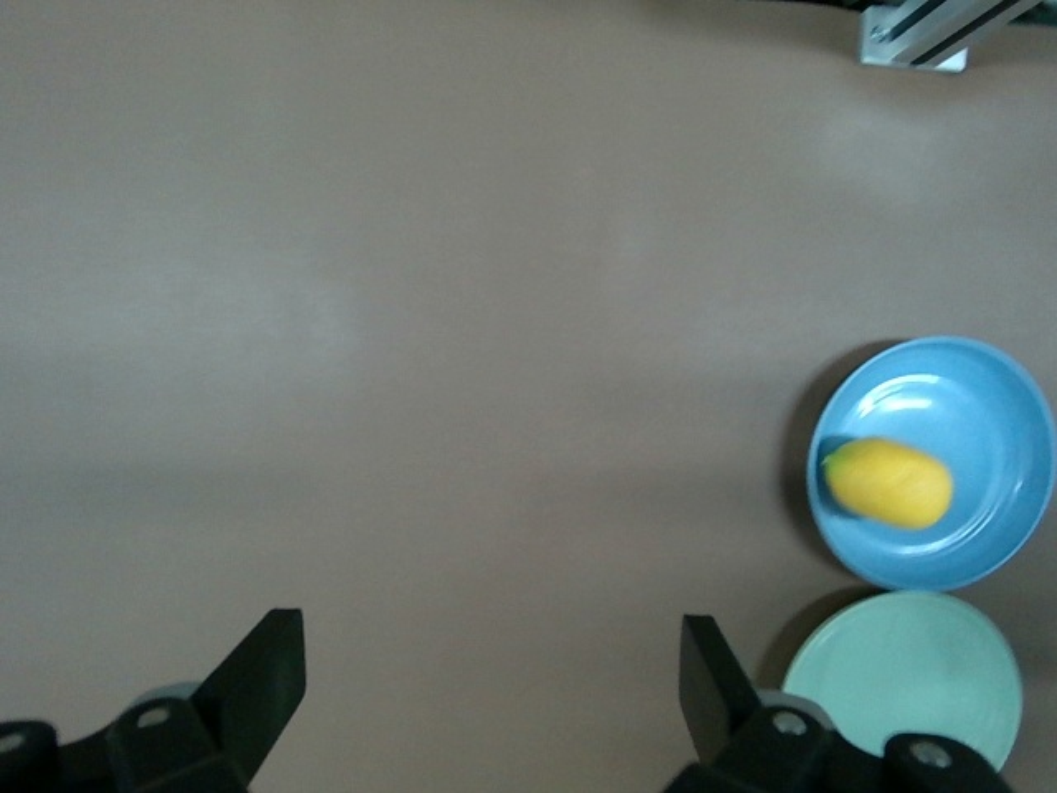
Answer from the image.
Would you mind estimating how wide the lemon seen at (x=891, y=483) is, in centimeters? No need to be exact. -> 6 cm
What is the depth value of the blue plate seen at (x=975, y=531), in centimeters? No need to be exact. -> 51 cm
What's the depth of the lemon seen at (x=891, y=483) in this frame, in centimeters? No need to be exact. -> 45 cm
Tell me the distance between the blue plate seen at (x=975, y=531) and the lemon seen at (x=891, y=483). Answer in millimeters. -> 126 mm
